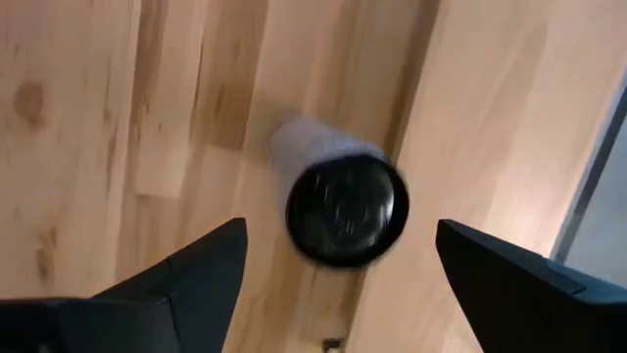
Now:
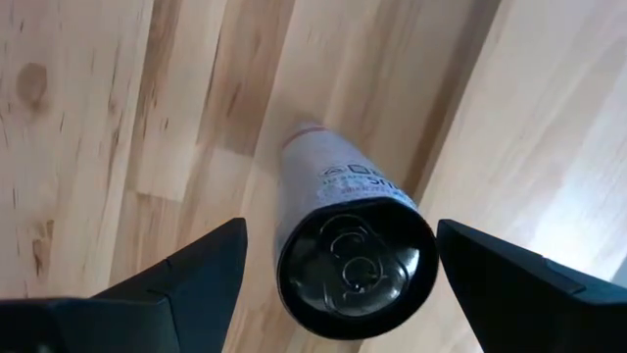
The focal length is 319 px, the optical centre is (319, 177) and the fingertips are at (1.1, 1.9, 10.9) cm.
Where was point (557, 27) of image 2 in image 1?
[488, 21]
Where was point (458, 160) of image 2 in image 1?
[420, 140]
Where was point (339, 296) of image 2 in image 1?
[336, 235]
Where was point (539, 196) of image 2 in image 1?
[489, 168]
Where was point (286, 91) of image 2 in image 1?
[266, 89]
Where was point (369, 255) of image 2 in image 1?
[357, 201]
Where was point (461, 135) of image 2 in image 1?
[421, 118]
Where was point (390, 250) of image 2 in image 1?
[372, 195]
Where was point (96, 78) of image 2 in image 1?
[90, 91]
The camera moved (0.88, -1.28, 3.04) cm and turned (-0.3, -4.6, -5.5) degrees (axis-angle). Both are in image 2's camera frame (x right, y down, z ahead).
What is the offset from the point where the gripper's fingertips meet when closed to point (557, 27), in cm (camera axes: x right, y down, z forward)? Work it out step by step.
Match in image 1: (488, 21)
Lens distortion: small
With the camera's turn undone = (488, 21) rotated by (0.3, 4.6, 5.5) degrees = (538, 30)
Disparity in x = 538 - 557 = -19 px
Pixels from centre = 538 - 319 = 219 px
Depth = (focal length × move right - pixels from centre × move ahead) / disparity = (319 × 0.88 - 219 × 3.04) / (-19) = (280.72 - 665.76) / (-19) = -385.04 / (-19) = 20.3 cm
Right of the camera ≈ 15.4 cm
Down from the camera ≈ -9.6 cm
Offset = (right, down, depth) - fingertips = (15.4, -9.6, 20.3) - (1.1, 1.9, 10.9) = (14.3, -11.5, 9.4) cm
If I closed now, would that point be between the fingertips? no
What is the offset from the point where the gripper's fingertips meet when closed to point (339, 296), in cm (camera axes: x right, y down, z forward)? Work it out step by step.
Match in image 1: (336, 235)
Lens distortion: small
With the camera's turn undone = (336, 235) rotated by (0.3, 4.6, 5.5) degrees = (356, 236)
Disparity in y = 236 - 296 = -60 px
Pixels from centre = 236 - 177 = 59 px
Depth = (focal length × move down - pixels from centre × move ahead) / disparity = (319 × (-1.28) - 59 × 3.04) / (-60) = (-408.32 - 179.36) / (-60) = -587.68 / (-60) = 9.8 cm
Right of the camera = (x - centre x) × depth / focal length = (339 - 319) × 9.8 / 319 = 0.6 cm
Down from the camera = (y - centre y) × depth / focal length = (296 - 177) × 9.8 / 319 = 3.7 cm
Offset = (right, down, depth) - fingertips = (0.6, 3.7, 9.8) - (1.1, 1.9, 10.9) = (-0.5, 1.8, -1.1) cm
If I closed now, would that point be between the fingertips? maybe
